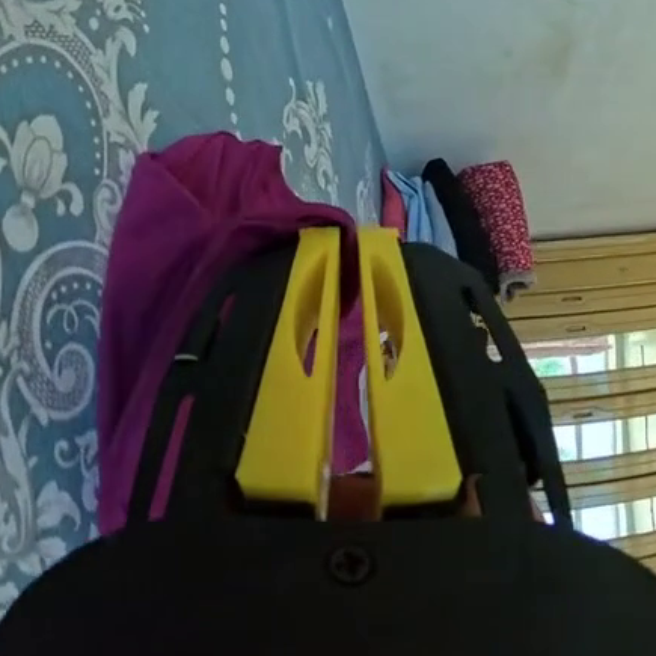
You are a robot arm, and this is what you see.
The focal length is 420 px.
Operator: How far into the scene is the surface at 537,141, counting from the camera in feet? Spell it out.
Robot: Four feet
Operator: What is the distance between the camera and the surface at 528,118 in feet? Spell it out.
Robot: Four feet
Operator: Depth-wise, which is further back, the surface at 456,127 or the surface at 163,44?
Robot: The surface at 456,127
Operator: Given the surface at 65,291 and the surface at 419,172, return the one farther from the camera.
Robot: The surface at 419,172
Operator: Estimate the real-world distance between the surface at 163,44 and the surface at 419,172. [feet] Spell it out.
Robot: Four feet
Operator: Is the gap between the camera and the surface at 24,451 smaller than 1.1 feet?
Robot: Yes
